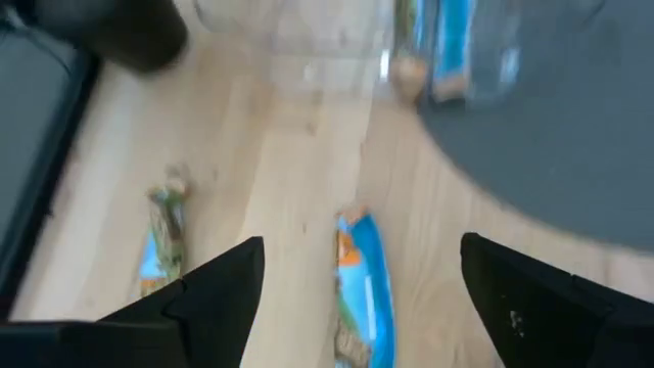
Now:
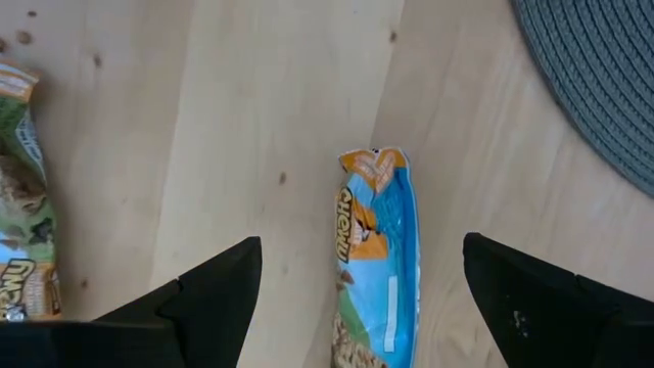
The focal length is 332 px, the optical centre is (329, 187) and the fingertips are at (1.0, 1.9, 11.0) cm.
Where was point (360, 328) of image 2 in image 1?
[350, 319]
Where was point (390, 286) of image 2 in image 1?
[366, 284]
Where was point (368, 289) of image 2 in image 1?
[351, 287]
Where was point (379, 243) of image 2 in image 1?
[355, 255]
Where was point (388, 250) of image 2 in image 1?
[361, 259]
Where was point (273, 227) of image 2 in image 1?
[297, 260]
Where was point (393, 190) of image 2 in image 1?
[365, 225]
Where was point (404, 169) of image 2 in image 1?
[369, 214]
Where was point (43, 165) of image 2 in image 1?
[182, 226]
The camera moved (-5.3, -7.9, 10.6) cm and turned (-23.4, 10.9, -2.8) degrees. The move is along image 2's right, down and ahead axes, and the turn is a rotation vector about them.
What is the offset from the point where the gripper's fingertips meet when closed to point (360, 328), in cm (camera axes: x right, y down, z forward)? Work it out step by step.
Same point in image 1: (350, 319)
Lens distortion: small
Corrected for the turn = (350, 319) rotated by (23.4, -10.9, 2.8) degrees = (284, 176)
Shift in y = 176 - 328 = -152 px
Pixels from centre = 176 - 187 = -11 px
Depth = (focal length * move down - pixels from centre * move ahead) / shift = (332 * (-7.9) - (-11) * 10.6) / (-152) = (-2622.8 - (-116.6)) / (-152) = -2506.2 / (-152) = 16.5 cm
Right of the camera = (x - centre x) * depth / focal length = (360 - 329) * 16.5 / 332 = 1.5 cm
Down from the camera = (y - centre y) * depth / focal length = (328 - 187) * 16.5 / 332 = 7.0 cm
Offset = (right, down, depth) - fingertips = (1.5, 7.0, 16.5) - (1.0, 1.9, 11.0) = (0.5, 5.1, 5.5) cm
Would closing now pinch that exact spot? no
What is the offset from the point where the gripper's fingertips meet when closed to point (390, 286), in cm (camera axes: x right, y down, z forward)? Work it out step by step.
Same point in image 1: (366, 284)
Lens distortion: small
Corrected for the turn = (366, 284) rotated by (23.4, -10.9, 2.8) degrees = (300, 145)
Shift in y = 145 - 286 = -141 px
Pixels from centre = 145 - 187 = -42 px
Depth = (focal length * move down - pixels from centre * move ahead) / shift = (332 * (-7.9) - (-42) * 10.6) / (-141) = (-2622.8 - (-445.2)) / (-141) = -2177.6 / (-141) = 15.4 cm
Right of the camera = (x - centre x) * depth / focal length = (390 - 329) * 15.4 / 332 = 2.8 cm
Down from the camera = (y - centre y) * depth / focal length = (286 - 187) * 15.4 / 332 = 4.6 cm
Offset = (right, down, depth) - fingertips = (2.8, 4.6, 15.4) - (1.0, 1.9, 11.0) = (1.8, 2.7, 4.4) cm
Would closing now pinch that exact spot? no
